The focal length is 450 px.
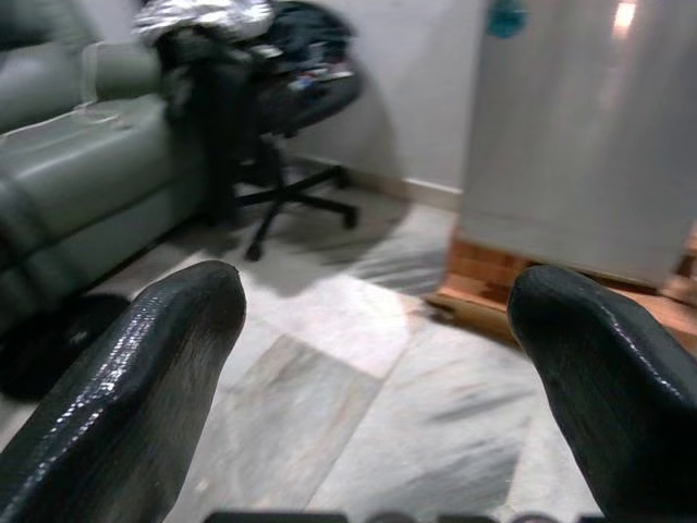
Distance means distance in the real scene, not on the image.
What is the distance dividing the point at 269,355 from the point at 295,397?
0.464ft

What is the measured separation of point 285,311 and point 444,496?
0.596 metres

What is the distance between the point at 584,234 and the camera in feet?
2.965

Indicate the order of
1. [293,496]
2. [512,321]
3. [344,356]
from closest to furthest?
[512,321]
[293,496]
[344,356]

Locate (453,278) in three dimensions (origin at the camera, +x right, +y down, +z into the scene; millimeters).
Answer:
(273, 42, 1162)

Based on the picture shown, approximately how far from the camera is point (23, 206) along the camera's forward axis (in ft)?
3.311

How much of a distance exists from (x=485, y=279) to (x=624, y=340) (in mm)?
1112

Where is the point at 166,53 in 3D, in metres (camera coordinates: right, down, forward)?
(-0.455, -0.520, 1.105)

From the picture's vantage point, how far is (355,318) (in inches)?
45.31

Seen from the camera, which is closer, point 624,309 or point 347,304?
point 624,309

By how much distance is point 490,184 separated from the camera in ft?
3.068

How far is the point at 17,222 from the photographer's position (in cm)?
100.9

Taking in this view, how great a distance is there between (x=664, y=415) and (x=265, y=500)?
2.861 ft

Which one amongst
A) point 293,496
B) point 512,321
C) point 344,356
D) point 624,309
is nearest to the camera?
point 624,309

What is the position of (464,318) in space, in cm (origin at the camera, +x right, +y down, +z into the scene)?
(28.6, 14.0, 110.2)

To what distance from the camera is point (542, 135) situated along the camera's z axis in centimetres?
85.9

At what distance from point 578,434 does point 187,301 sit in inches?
2.86

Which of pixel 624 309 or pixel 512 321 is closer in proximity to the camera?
pixel 624 309

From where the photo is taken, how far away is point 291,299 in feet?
4.014

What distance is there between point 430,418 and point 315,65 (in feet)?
3.179

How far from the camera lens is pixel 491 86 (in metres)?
0.859

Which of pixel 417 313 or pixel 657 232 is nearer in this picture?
pixel 657 232

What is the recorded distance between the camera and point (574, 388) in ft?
0.263
